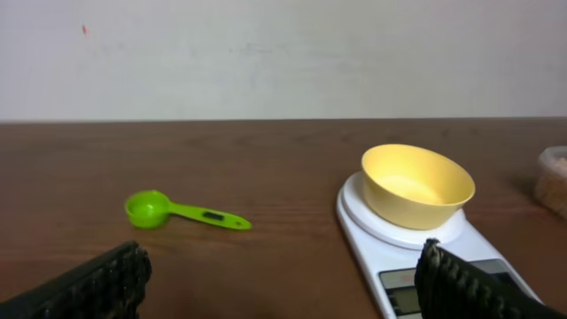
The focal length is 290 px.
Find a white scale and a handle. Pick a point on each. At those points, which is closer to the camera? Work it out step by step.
White scale: at (386, 244), depth ≈ 29.9 cm
Handle: at (219, 218), depth ≈ 33.3 cm
Comparison: 29.9 < 33.3
Answer: white scale
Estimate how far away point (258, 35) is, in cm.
54.1
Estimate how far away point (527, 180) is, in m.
0.485
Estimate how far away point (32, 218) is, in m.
0.323
